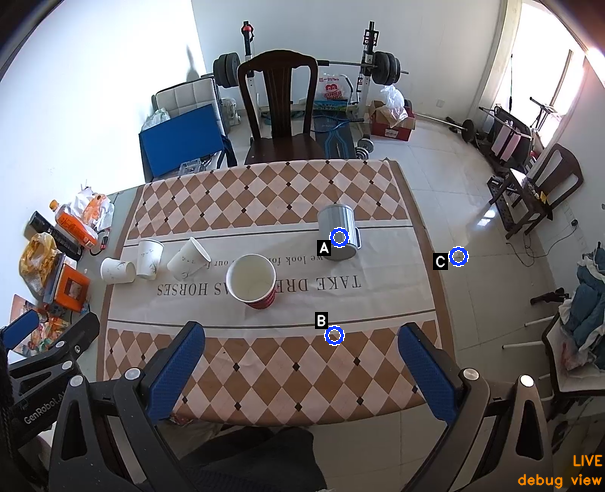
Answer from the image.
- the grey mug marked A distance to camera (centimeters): 47.2
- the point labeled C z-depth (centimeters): 134.3
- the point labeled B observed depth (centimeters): 46.0
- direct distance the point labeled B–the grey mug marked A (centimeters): 20.2
